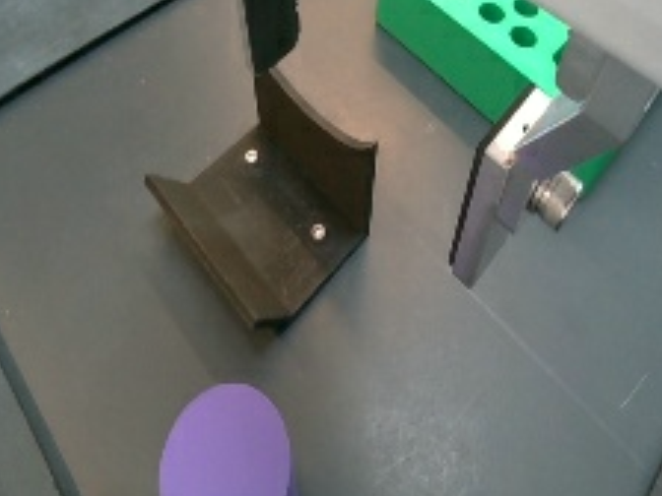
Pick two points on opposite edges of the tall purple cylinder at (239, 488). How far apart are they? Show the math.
Actual span ≈ 5.0 cm
Edges: (161, 488), (294, 488)
Span in pixels = 294 - 161 = 133 px
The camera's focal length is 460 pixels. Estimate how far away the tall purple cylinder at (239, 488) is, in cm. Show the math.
Distance from the camera = focal length * actual span / span in pixels = 460 * 5.0 / 133 = 17.3 cm
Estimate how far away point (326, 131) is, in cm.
31.0
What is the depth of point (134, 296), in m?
0.319
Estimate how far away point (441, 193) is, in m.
0.363
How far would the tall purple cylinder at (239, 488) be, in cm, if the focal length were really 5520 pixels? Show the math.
Distance from the camera = focal length * actual span / span in pixels = 5520 * 5.0 / 133 = 207.5 cm
